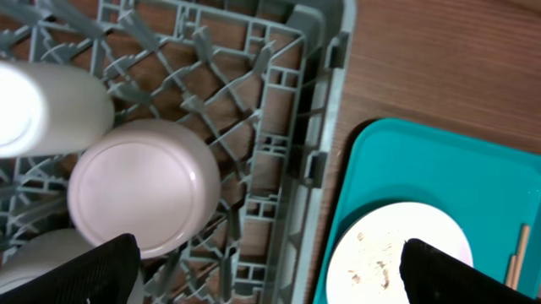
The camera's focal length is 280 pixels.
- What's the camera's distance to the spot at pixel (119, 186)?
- Roughly 19.9 cm from the viewpoint.
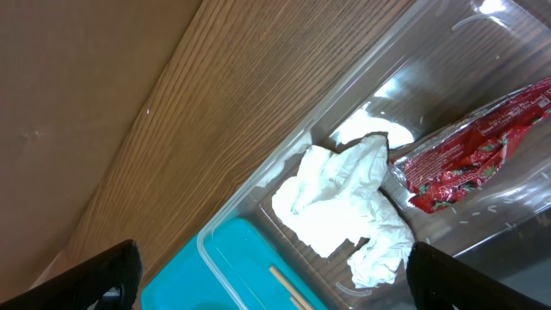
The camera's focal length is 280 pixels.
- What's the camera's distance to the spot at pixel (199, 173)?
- Roughly 36.4 cm from the viewpoint.
